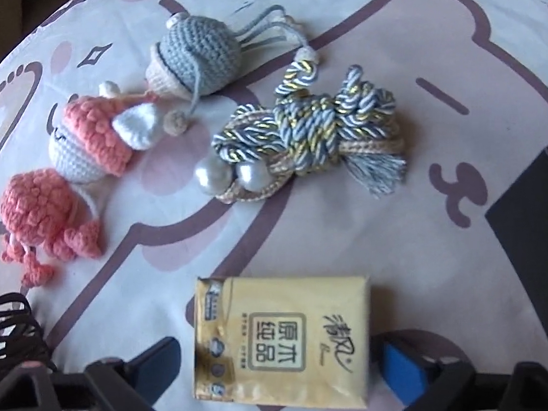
Test: the yellow tissue packet width greater than 30 mm?
A. Yes
B. No
A. Yes
Camera-to-pink crochet bunny at (x=101, y=133) range?
A. 306 mm
B. 548 mm
C. 171 mm
C. 171 mm
Looking at this photo, what's the depth of the yellow tissue packet?
A. 598 mm
B. 287 mm
C. 138 mm
D. 1247 mm
C. 138 mm
Quick one: depth of the grey crochet toy?
A. 169 mm
B. 808 mm
C. 78 mm
D. 370 mm
A. 169 mm
